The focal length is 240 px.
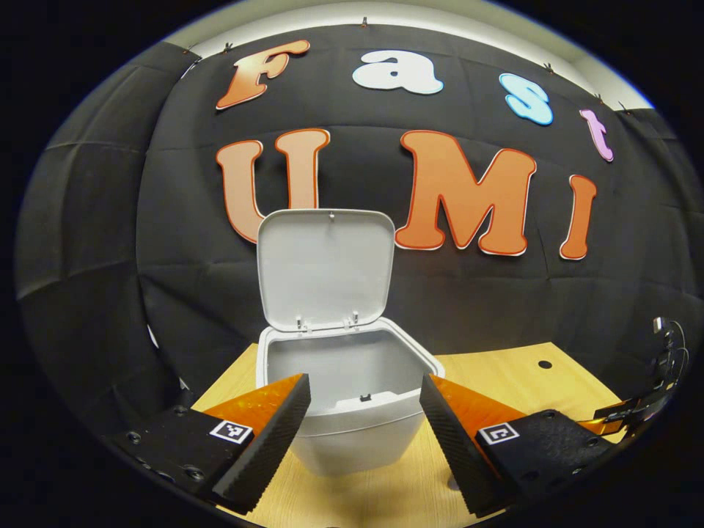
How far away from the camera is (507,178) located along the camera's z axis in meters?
0.435

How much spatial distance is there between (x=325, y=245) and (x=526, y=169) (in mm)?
537

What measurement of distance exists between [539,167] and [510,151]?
0.359ft

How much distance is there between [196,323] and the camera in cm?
65.6

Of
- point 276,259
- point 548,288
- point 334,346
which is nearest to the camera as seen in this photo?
point 276,259

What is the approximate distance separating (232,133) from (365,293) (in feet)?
1.919

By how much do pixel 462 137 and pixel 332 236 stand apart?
42.3 centimetres

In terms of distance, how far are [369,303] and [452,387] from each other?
279 mm

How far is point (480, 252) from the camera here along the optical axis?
0.523m

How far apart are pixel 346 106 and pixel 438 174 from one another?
0.295m

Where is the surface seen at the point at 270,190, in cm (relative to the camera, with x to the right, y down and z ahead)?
(-19.9, -20.4, 52.1)

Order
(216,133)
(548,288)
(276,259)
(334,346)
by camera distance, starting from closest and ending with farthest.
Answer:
(276,259) < (334,346) < (216,133) < (548,288)

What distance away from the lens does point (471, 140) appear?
428 millimetres

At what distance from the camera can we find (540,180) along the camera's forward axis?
427 mm

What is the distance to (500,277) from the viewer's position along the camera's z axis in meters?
0.548

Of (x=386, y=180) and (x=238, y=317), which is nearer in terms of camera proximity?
(x=386, y=180)

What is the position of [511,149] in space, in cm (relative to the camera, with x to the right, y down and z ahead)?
(39.3, -33.1, 41.3)

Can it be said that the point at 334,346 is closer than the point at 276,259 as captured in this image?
No

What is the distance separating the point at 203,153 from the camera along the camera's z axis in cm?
49.6

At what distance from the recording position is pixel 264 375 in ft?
0.755

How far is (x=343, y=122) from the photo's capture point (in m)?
0.455

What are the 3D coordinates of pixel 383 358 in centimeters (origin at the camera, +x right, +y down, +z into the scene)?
(5.7, 20.2, 40.6)

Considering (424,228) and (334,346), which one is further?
(424,228)
